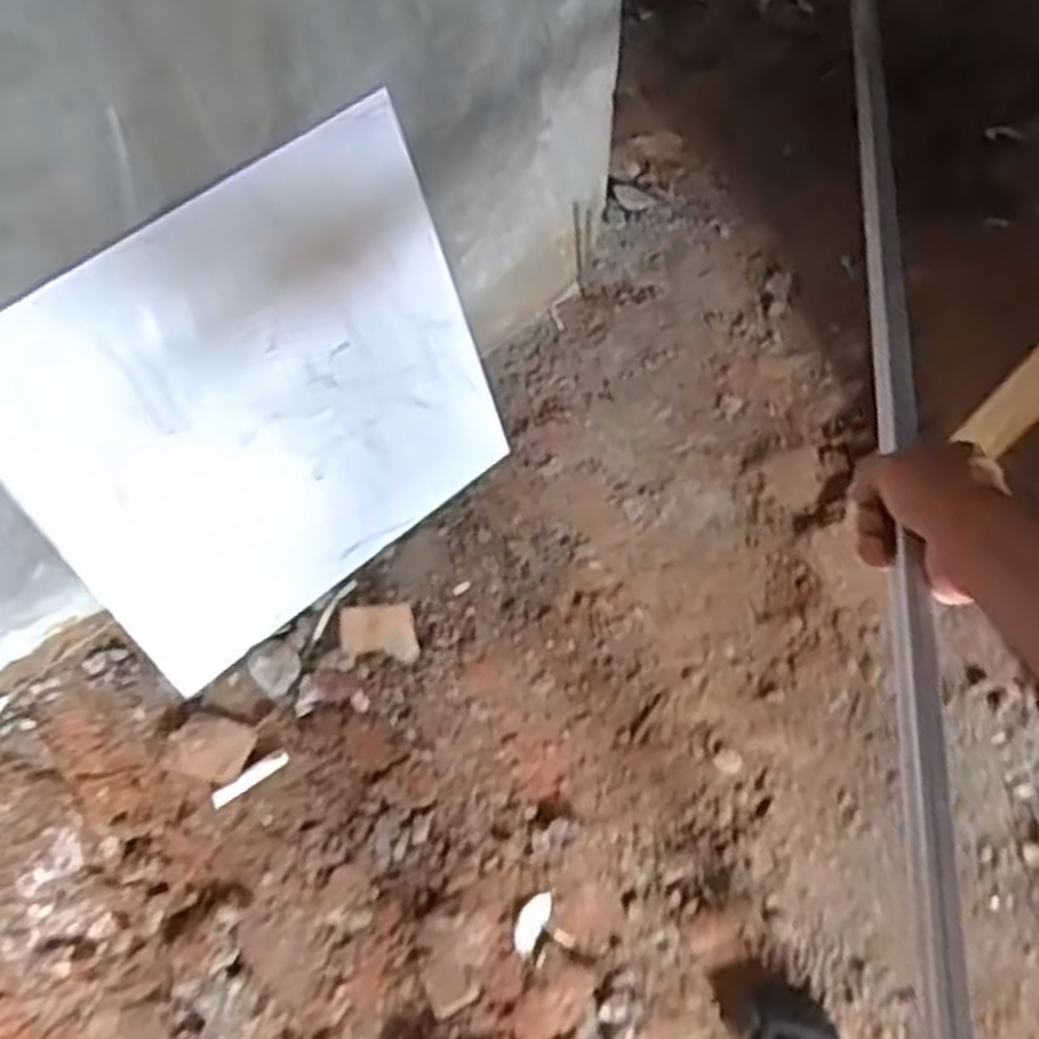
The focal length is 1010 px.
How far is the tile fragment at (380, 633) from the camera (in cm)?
143.5
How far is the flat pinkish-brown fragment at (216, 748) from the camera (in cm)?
139.1
